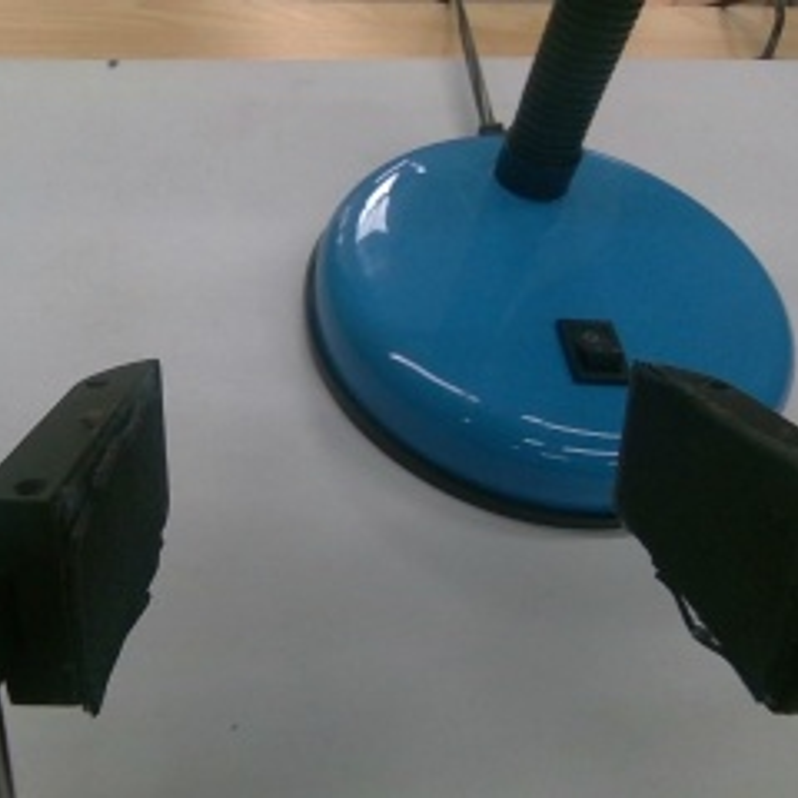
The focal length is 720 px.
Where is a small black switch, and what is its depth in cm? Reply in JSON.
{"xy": [596, 357], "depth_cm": 18.2}
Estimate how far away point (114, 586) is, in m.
0.079
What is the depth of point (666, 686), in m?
0.159
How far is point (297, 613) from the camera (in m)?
0.163
